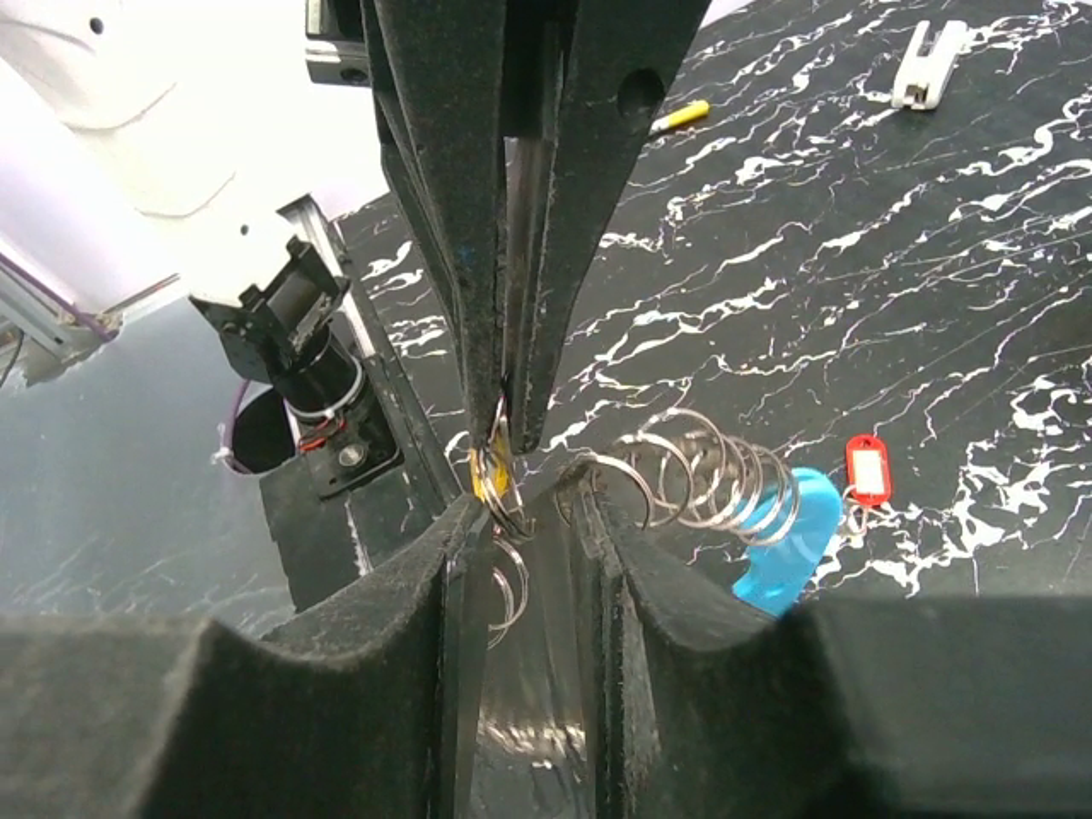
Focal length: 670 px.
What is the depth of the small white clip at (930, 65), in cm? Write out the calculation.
True size ≈ 3.9 cm
Opposite edges: (906, 55), (948, 73)
Size in the image = √((948 − 906)² + (73 − 55)²) = 46 px
Distance = focal length × true size ÷ size in the image = 670 × 3.9 ÷ 46 = 56.8 cm
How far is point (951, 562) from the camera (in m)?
0.35
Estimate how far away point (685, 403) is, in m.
0.46
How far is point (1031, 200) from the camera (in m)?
0.48
